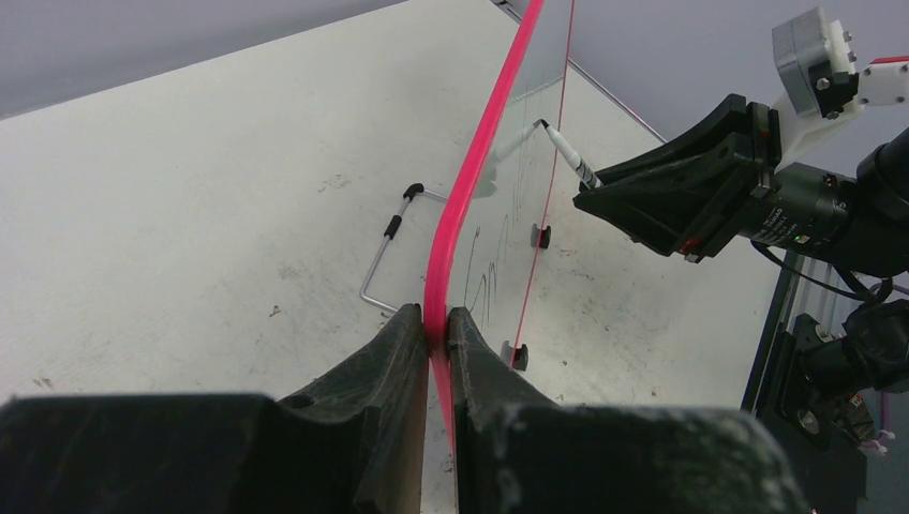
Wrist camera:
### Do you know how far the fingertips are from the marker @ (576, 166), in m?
0.235

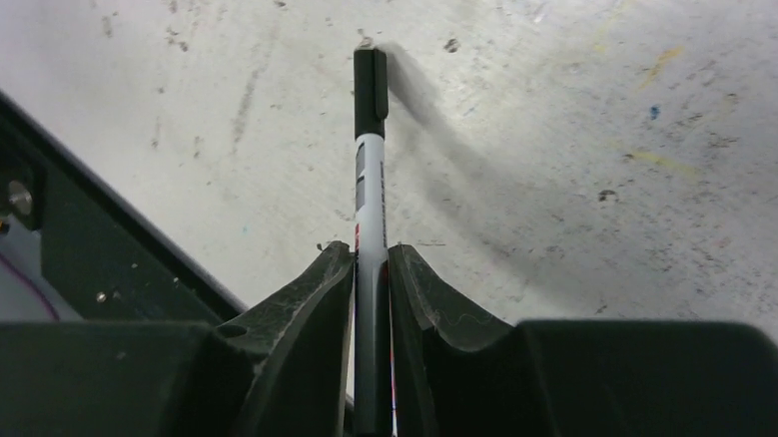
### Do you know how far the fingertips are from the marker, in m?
0.060

